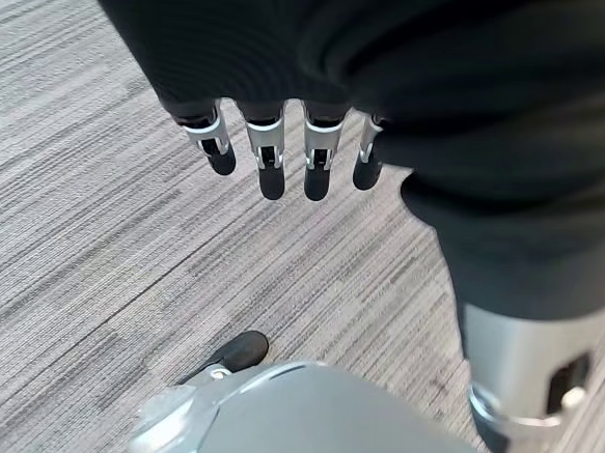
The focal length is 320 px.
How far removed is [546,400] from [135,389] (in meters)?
0.594

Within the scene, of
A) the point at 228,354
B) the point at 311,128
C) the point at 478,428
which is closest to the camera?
the point at 478,428

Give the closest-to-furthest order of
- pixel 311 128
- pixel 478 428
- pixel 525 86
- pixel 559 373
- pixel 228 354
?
pixel 525 86, pixel 559 373, pixel 478 428, pixel 311 128, pixel 228 354

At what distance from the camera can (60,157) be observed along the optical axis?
58.4cm

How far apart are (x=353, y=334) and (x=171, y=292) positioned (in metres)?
0.329

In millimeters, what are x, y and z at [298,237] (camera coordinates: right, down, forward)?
(-8, 22, 594)

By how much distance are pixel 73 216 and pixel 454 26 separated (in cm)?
66.2

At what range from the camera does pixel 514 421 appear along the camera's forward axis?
0.288 ft

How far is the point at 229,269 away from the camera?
562mm

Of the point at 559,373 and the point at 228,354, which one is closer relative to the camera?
the point at 559,373

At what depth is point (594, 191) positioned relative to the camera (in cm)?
5.0

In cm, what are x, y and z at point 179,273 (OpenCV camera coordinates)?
(-21.7, 8.3, 56.5)

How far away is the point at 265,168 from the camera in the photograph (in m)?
0.179

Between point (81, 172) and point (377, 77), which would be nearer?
point (377, 77)

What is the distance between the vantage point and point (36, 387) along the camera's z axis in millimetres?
483

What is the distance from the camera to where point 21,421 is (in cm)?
46.6

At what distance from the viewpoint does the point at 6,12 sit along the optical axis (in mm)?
647

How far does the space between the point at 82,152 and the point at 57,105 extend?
0.106 m

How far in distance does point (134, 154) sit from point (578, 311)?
26.22 inches

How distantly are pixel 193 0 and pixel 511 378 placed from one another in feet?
0.326

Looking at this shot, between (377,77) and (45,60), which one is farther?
(45,60)

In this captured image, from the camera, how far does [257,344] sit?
20.56 inches

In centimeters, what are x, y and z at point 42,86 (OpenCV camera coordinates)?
(-48.0, -25.7, 61.8)
